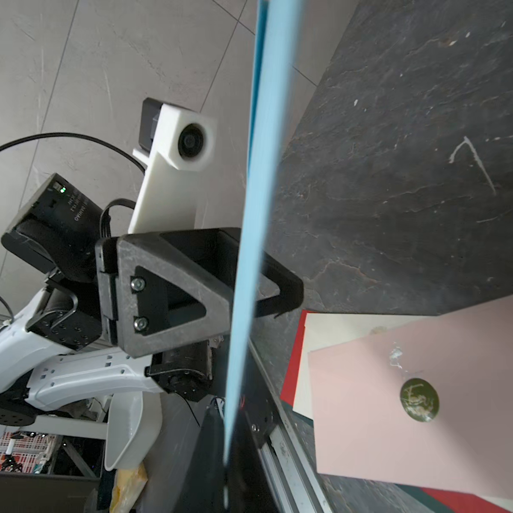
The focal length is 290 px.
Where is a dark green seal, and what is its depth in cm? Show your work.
Location: (420, 398)
Opposite edges: (407, 412), (432, 387)
Size in pixels = √((432 − 407)² + (412 − 387)²) = 35 px
True size ≈ 2.9 cm
Depth = focal length × true size ÷ size in pixels = 290 × 2.9 ÷ 35 = 24.0 cm
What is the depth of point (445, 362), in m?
0.227
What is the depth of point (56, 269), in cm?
22.2
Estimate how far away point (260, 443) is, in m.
0.375
